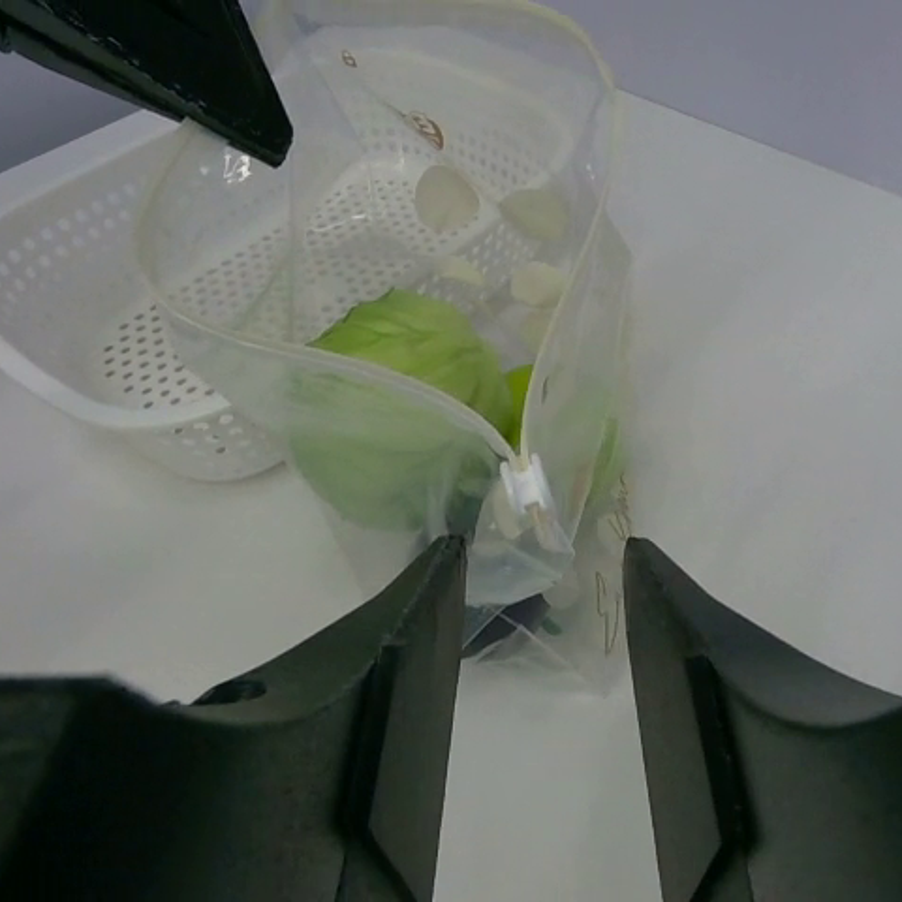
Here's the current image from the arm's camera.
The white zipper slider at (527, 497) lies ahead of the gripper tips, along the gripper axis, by 0.021 m.
